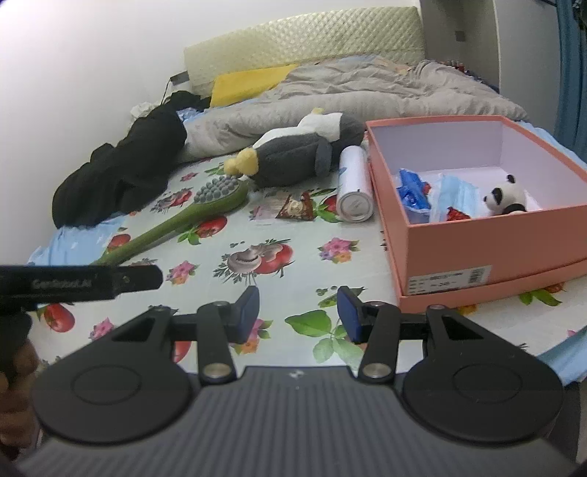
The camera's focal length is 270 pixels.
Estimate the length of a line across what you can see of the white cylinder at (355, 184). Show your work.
Real size: about 5.2 cm
Edge pixels: (338, 183), (370, 185)
Size in pixels = sqrt((370 - 338)^2 + (185 - 183)^2) = 32 px
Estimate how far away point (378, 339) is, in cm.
7.0
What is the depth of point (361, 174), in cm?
44.3
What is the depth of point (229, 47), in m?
1.651
